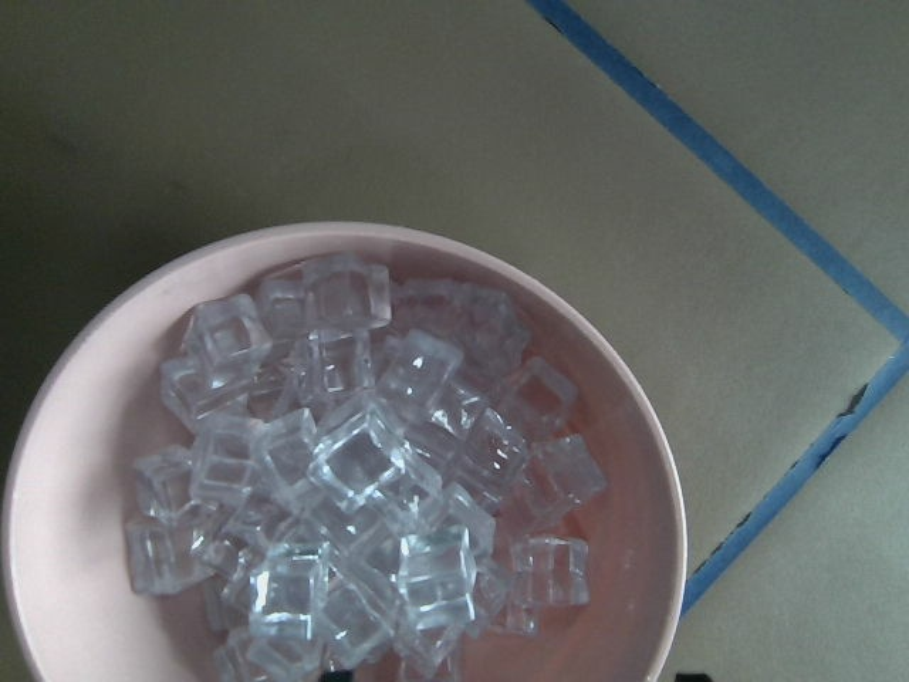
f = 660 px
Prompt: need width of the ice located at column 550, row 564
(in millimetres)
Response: 26

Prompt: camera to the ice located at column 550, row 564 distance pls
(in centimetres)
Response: 25.1

